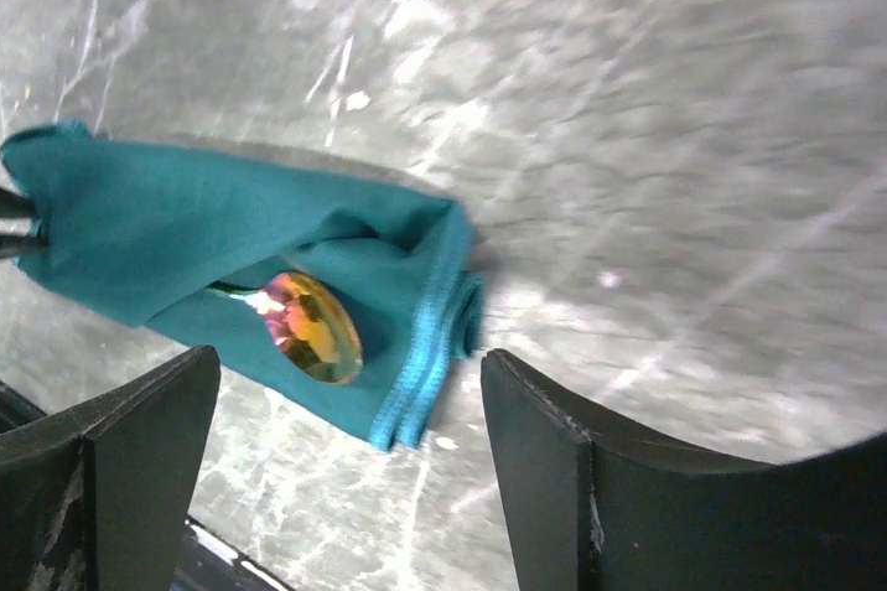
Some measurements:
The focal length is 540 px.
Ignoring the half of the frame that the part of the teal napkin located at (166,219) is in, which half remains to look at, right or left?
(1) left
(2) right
2
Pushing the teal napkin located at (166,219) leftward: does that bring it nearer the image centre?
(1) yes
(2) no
2
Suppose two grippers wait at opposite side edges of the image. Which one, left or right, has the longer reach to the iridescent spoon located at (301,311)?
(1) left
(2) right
2
